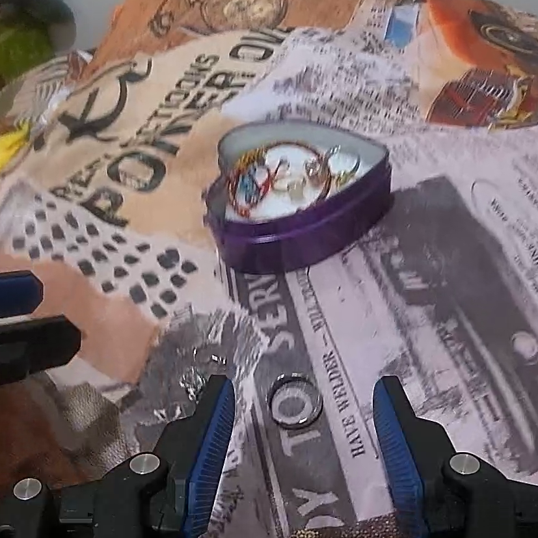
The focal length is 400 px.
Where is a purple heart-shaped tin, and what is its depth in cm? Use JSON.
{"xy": [299, 243], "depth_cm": 19.0}
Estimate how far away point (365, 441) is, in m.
0.140
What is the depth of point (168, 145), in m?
0.254
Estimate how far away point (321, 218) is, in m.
0.186
